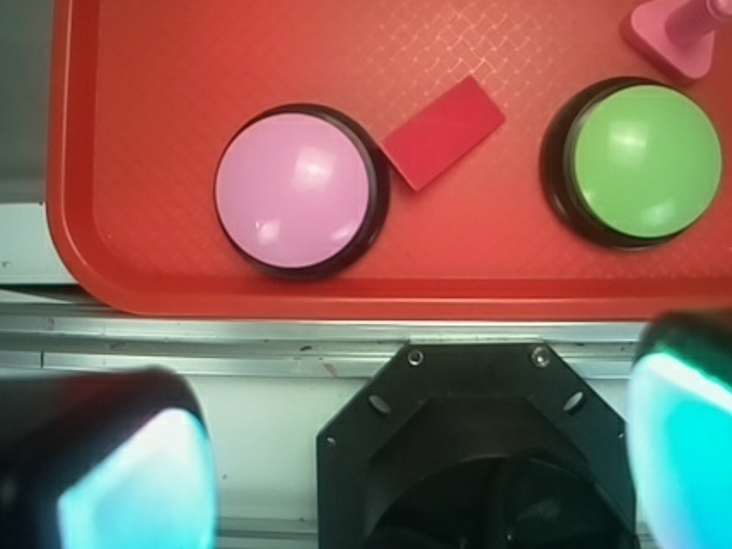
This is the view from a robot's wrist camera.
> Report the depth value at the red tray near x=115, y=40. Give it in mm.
Estimated at 285 millimeters.
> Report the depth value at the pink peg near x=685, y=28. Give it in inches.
Looks like 10.3 inches.
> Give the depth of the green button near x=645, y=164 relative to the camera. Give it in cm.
Approximately 25.7 centimeters.
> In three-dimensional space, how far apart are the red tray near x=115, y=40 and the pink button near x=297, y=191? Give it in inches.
roughly 5.4 inches
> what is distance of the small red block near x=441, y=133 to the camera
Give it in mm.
276 millimeters.
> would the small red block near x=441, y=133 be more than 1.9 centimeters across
Yes.
